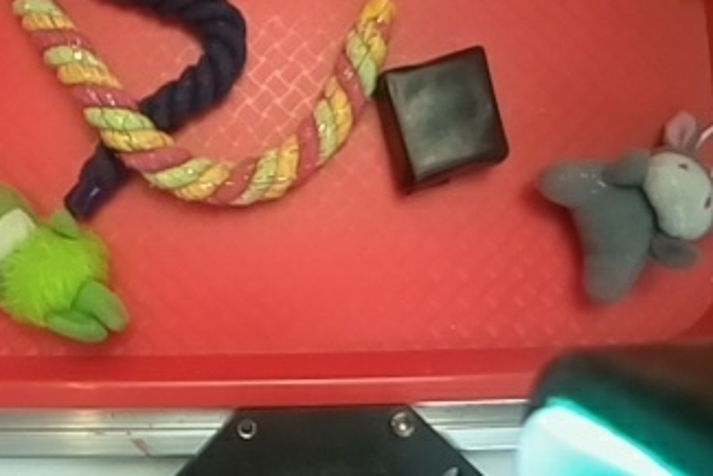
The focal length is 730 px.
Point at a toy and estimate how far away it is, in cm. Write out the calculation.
Pixel: (44, 270)
Endpoints: (20, 322), (67, 213)
Size in pixels = √((67 - 20)² + (322 - 213)²) = 119 px
Real size ≈ 4.2 cm
Distance from the camera = focal length × real size / size in pixels = 730 × 4.2 / 119 = 25.8 cm
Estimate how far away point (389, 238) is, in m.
0.287
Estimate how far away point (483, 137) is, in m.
0.276
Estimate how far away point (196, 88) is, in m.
0.281
